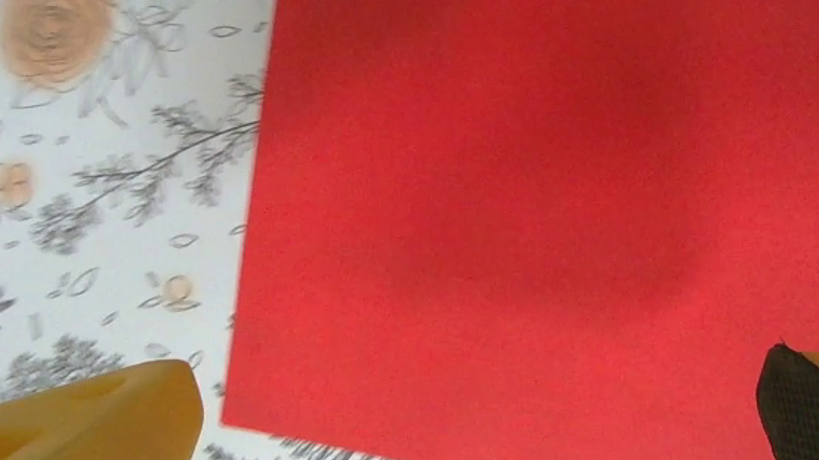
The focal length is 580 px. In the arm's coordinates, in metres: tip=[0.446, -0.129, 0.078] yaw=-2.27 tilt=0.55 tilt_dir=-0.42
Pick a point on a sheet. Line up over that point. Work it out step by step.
Sheet: pixel (592, 135)
Spot straight below the gripper: (520, 314)
Offset right in the image ≈ 0.020 m
Offset up in the image ≈ 0.047 m
Image right, in the arm's axes = (cos(yaw), sin(yaw)) = (cos(-2.27), sin(-2.27)) = (-0.644, -0.765)
Image up, in the arm's axes = (-sin(yaw), cos(yaw)) = (0.765, -0.644)
Move = offset right × image right + offset up × image up = 0.020 × (-0.644, -0.765) + 0.047 × (0.765, -0.644) = (0.023, -0.046) m
Goal = tip + move = (0.446, -0.129) + (0.023, -0.046) = (0.469, -0.175) m
Length of the move = √(0.023² + (-0.046)²) = 0.051 m
Lined up already (within 0.02 m)? 0.051 ≥ 0.02, so no
